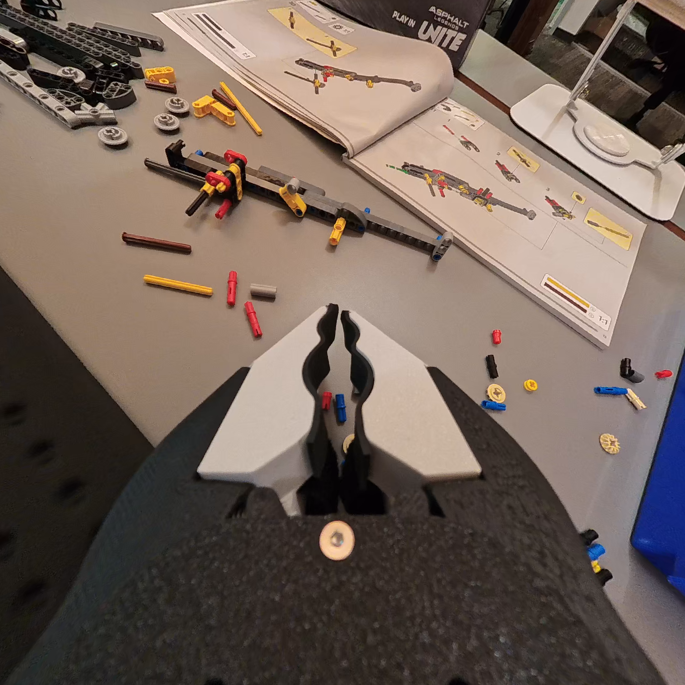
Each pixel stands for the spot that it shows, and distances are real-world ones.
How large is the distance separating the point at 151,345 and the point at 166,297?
0.032m

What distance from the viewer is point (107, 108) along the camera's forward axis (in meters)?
0.218

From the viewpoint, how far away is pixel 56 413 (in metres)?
0.124

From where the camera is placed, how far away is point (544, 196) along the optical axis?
29.5 centimetres

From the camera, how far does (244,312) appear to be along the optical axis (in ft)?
0.594

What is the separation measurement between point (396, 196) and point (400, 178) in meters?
0.022

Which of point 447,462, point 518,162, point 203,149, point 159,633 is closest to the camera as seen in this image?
point 159,633

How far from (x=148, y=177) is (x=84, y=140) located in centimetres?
5.6

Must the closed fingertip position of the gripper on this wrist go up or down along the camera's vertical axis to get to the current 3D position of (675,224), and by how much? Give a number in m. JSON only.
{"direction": "up", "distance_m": 0.121}

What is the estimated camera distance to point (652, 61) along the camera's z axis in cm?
143.4

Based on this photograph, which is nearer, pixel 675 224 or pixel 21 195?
pixel 21 195

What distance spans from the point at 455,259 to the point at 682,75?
219.4 cm

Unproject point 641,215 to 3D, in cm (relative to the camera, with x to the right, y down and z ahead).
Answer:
(33.8, -14.4, 32.4)

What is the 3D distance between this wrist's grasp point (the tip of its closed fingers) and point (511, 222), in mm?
218

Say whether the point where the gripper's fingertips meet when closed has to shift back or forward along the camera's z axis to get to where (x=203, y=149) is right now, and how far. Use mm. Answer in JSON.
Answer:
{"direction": "forward", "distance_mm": 78}

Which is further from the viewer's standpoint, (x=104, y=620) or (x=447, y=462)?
(x=447, y=462)

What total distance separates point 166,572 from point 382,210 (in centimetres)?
25.7

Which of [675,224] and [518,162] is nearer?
[518,162]

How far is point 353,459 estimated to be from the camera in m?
0.154

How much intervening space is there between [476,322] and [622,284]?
166 millimetres

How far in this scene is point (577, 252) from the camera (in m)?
0.269

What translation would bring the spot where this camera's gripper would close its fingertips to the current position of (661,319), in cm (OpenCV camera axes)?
(28.9, -0.6, 10.7)

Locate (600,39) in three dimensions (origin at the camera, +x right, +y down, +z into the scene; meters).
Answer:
(2.219, -2.599, 2.468)

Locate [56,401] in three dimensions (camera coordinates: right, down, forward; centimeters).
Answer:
(-12.6, 2.6, 12.7)

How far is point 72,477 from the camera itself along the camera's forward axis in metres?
0.115

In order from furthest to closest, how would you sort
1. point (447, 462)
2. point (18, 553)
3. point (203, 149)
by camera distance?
point (203, 149) → point (18, 553) → point (447, 462)

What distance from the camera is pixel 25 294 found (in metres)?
0.159
